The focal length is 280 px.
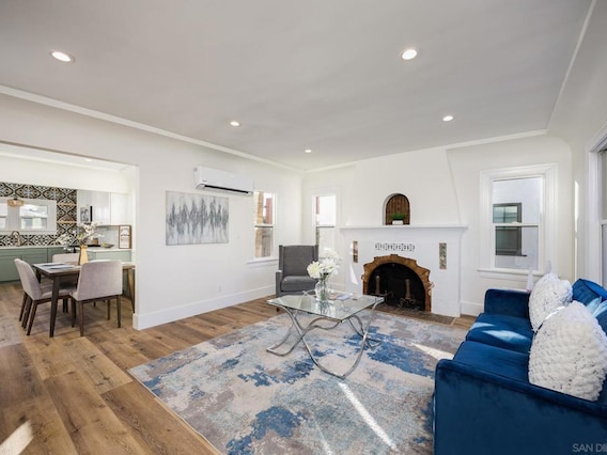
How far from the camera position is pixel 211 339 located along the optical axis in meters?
3.32

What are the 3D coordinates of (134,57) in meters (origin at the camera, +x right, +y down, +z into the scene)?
(-1.25, -1.26, 2.11)

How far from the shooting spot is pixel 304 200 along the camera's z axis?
612cm

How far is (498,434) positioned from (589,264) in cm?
248

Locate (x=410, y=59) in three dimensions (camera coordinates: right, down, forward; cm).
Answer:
(80, -125, 206)

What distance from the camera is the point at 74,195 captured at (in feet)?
22.7

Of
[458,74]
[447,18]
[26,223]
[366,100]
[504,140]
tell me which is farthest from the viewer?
[26,223]

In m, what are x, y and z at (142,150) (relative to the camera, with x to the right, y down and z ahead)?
(-2.11, -1.02, 3.75)

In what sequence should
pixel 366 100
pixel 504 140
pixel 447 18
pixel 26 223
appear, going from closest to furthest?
pixel 447 18, pixel 366 100, pixel 504 140, pixel 26 223

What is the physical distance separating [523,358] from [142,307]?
4.02 meters

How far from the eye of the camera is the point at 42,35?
1886 mm

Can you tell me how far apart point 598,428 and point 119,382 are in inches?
120

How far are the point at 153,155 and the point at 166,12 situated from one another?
8.33 ft

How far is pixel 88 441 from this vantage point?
1.75 m

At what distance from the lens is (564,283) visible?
84.5 inches

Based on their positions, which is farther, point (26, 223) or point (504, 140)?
point (26, 223)

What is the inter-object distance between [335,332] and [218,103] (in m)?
2.90

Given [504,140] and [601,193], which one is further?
[504,140]

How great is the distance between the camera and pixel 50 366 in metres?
2.69

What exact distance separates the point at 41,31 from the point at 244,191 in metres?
3.17

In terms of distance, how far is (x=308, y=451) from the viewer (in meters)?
1.63

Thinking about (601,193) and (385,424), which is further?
(601,193)

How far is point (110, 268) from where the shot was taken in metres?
3.70
